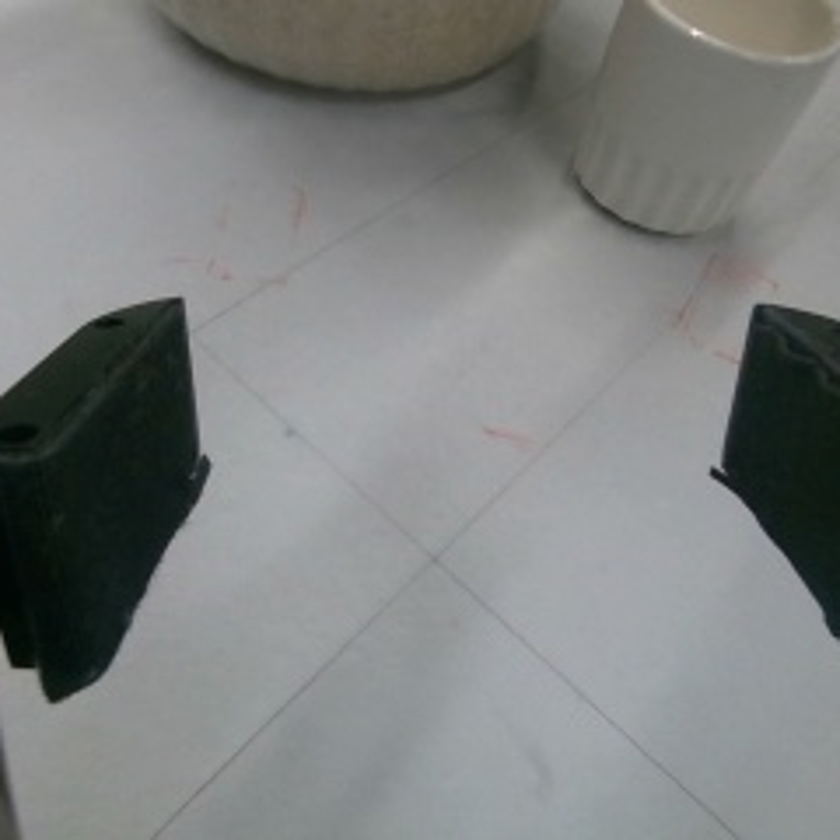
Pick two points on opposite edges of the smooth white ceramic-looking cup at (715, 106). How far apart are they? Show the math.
True size ≈ 5.8 cm
Endpoints: (600, 73), (788, 127)
Size in pixels = √((788 − 600)² + (127 − 73)²) = 196 px
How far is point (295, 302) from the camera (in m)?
0.22
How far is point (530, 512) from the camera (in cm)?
19.4
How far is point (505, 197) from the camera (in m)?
0.26
